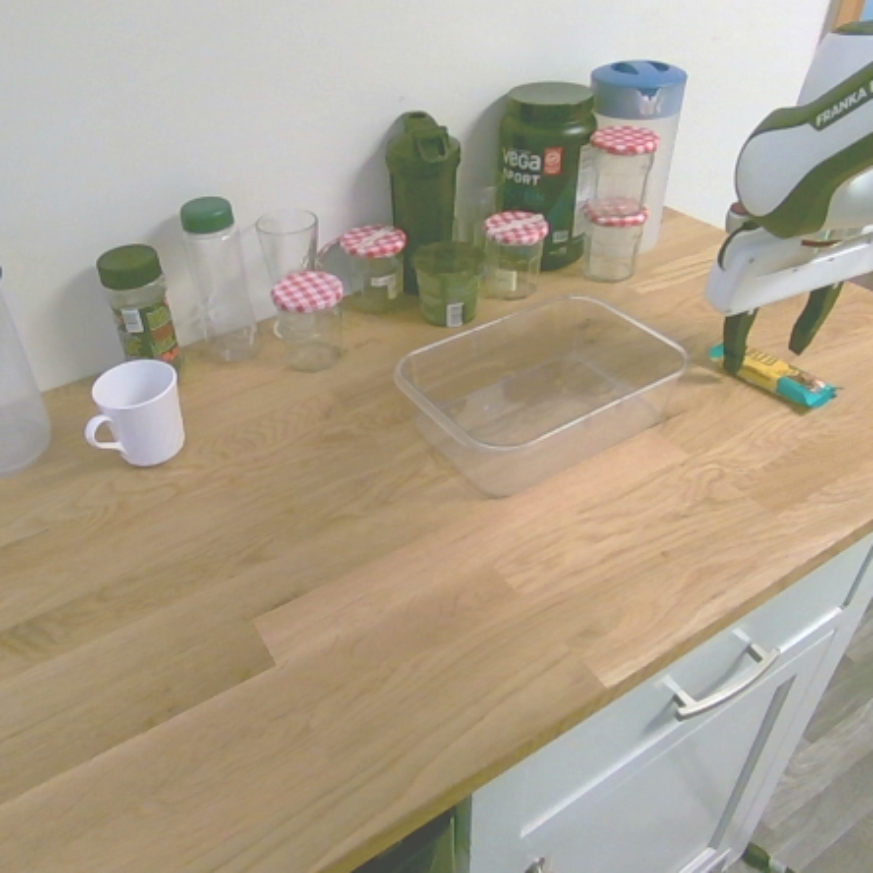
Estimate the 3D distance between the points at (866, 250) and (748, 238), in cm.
14.8
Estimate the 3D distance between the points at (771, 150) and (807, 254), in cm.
20.9
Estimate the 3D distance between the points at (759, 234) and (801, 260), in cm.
6.1
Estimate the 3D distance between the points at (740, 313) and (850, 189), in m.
0.225
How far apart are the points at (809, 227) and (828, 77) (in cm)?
14.6
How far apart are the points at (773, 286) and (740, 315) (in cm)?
4.1
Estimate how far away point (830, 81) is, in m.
0.632
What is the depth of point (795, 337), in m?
0.854
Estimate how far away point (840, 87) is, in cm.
52.2
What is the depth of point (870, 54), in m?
0.605
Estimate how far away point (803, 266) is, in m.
0.748
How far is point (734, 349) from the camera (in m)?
0.815
